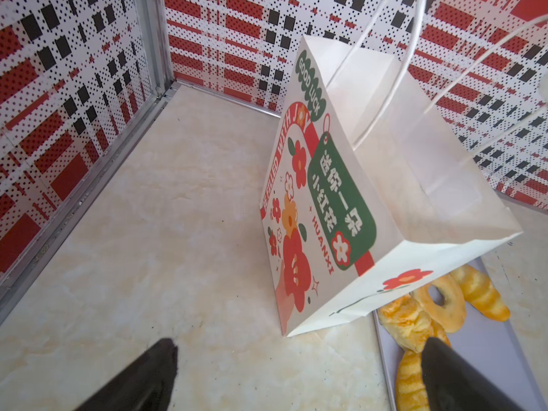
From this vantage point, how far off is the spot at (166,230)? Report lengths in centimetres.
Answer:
Around 39.8 centimetres.
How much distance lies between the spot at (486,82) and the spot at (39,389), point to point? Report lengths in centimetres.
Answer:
Around 81.7 centimetres.
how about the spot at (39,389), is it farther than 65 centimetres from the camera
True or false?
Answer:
False.
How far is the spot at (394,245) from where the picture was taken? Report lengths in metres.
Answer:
Around 0.136 metres.
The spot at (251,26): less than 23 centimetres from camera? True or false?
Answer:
False.
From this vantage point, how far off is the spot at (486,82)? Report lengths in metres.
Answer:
Around 0.481 metres.
